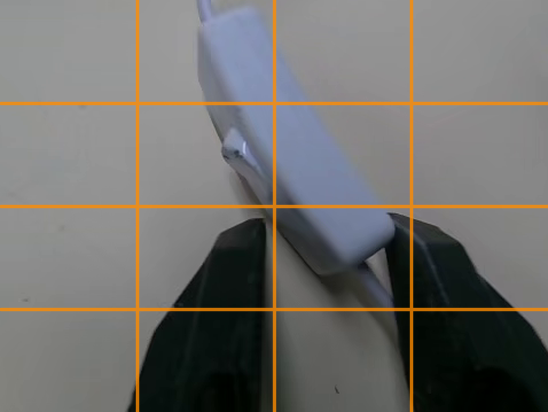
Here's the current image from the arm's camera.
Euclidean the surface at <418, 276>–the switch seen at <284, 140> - 3.5 cm
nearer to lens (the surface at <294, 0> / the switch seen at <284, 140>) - the switch seen at <284, 140>
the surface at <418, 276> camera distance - 7.3 cm
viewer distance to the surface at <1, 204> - 10.3 cm
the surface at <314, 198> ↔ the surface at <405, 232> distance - 1.8 cm
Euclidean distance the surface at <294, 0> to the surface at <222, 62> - 5.2 cm
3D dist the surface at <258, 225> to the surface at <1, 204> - 5.9 cm
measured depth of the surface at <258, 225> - 9.7 cm
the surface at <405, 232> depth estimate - 8.3 cm
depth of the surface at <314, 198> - 8.4 cm
